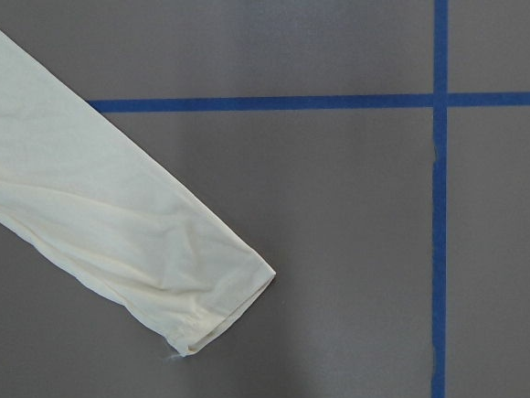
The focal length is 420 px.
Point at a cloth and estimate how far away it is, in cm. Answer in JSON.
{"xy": [58, 175], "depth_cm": 33.3}
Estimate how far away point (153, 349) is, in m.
0.333
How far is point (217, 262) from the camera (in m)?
0.323
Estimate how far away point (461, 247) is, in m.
0.312
